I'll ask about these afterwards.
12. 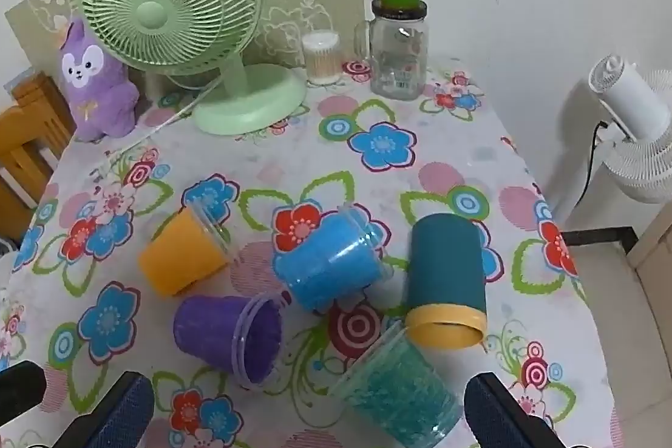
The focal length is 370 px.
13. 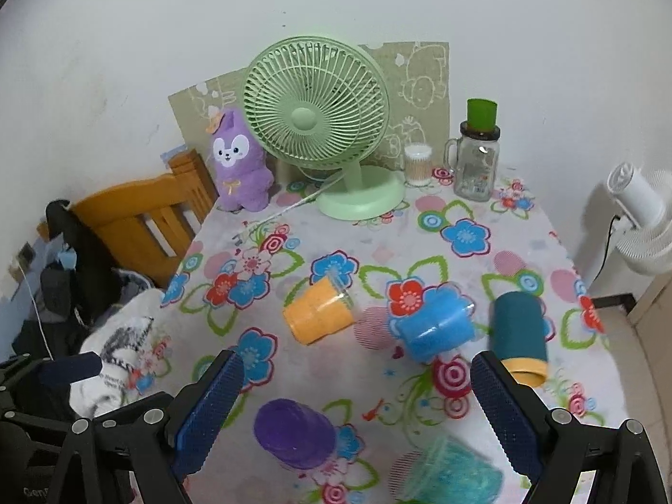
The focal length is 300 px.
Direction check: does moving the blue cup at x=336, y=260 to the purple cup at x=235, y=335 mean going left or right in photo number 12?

left

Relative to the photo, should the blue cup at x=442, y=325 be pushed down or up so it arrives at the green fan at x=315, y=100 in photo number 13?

up

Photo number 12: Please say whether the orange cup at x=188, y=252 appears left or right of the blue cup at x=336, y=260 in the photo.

left

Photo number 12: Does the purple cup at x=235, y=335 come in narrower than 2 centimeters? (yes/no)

no

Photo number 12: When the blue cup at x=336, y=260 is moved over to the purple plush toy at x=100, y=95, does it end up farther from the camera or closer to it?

farther

